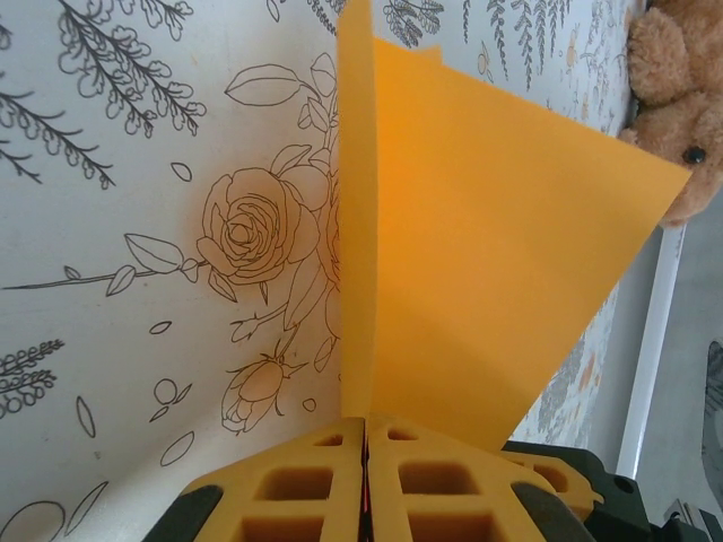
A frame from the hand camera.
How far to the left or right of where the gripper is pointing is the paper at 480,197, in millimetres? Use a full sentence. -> In the left-right direction, the paper at 480,197 is displaced from the claw by 28 mm to the right.
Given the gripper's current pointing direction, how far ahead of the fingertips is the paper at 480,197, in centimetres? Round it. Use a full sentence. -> Along the gripper's pointing direction, the paper at 480,197 lies ahead of the fingertips by 4 cm.
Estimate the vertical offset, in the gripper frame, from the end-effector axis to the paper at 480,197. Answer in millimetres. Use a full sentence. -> The up/down offset of the paper at 480,197 from the tool axis, in the end effector's frame, is 41 mm up.
